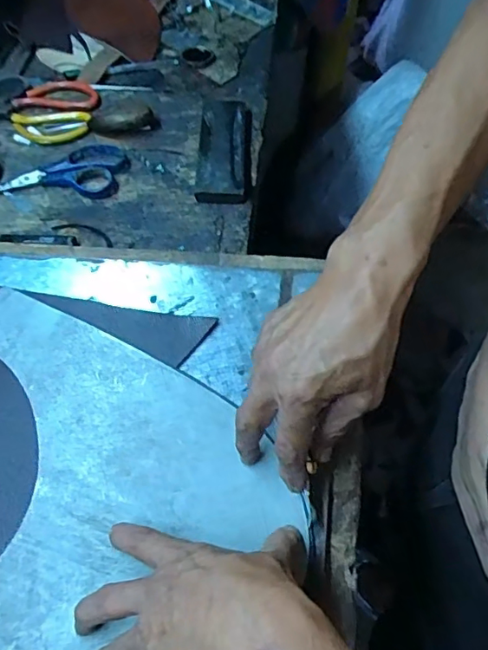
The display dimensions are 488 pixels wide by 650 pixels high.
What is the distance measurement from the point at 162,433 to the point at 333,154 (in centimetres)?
83.7

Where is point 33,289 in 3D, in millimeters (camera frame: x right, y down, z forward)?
(-192, -32, 492)

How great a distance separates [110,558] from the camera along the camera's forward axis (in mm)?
373

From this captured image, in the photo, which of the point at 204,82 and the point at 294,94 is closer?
the point at 204,82

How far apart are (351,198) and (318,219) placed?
0.334 ft

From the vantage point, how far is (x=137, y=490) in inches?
15.56

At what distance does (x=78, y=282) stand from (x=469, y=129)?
1.099 feet

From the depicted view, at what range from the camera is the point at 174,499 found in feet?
1.284

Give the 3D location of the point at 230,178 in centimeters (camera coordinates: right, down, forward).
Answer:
(-1.4, -15.1, 56.9)

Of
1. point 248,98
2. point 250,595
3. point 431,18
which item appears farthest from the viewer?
point 431,18

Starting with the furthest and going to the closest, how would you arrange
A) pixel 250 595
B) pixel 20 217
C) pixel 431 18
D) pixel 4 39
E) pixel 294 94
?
pixel 431 18, pixel 294 94, pixel 4 39, pixel 20 217, pixel 250 595

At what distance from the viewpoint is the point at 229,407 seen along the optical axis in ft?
1.384

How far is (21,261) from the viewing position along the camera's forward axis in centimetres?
51.0

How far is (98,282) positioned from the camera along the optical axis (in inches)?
19.25

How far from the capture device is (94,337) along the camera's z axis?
45.7 cm

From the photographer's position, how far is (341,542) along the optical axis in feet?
1.240

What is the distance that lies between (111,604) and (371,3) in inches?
102.51

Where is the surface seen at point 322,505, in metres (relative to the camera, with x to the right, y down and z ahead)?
(0.056, 0.129, 0.387)

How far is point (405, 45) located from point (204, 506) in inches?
61.78

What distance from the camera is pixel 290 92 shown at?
1241 millimetres

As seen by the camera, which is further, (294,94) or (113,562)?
(294,94)

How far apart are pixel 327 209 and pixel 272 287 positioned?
75.7cm

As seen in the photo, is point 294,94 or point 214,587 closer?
point 214,587
